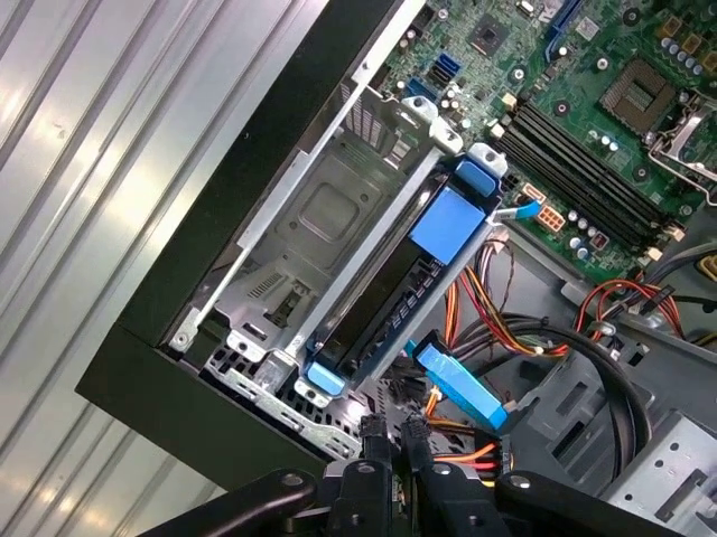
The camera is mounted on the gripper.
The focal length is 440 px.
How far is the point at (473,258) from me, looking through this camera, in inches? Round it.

13in

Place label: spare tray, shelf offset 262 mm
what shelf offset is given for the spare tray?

262 mm

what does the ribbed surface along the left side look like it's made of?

It looks like bare, silvery metal, probably aluminium.

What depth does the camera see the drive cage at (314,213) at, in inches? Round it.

14in

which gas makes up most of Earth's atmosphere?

Nitrogen

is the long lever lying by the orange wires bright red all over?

No, it's bright blue.

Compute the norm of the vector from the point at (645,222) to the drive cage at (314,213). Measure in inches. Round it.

10in

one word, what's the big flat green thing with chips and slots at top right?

Motherboard

